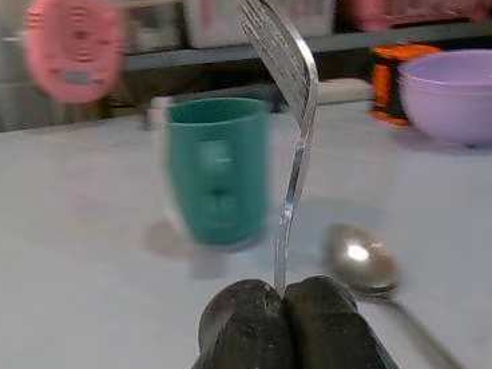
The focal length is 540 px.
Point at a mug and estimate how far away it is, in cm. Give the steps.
Pixel: (217, 137)
Edges: (166, 171), (268, 171)
Size in the image = 268 - 166 = 102 px
Real size ~ 6.9 cm
Depth = focal length * real size / size in the image = 540 * 6.9 / 102 = 36.5 cm
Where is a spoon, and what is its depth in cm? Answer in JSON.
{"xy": [360, 258], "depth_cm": 32.2}
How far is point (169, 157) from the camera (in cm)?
36.3
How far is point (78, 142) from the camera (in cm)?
72.3
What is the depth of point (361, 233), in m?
0.34
